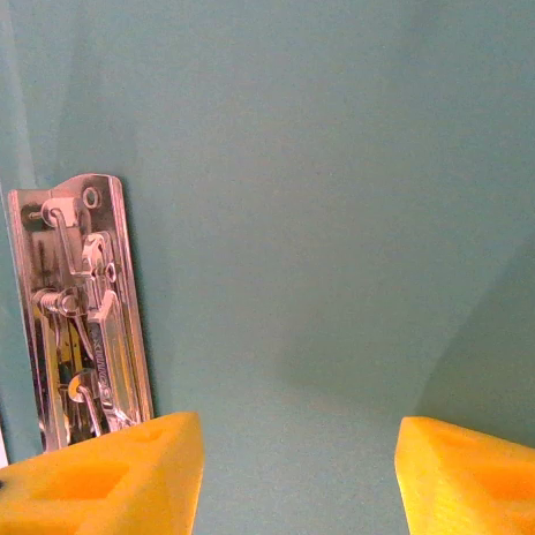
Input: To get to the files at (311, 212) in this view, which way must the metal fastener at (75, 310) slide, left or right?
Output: right
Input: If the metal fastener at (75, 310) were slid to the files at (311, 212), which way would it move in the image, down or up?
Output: up
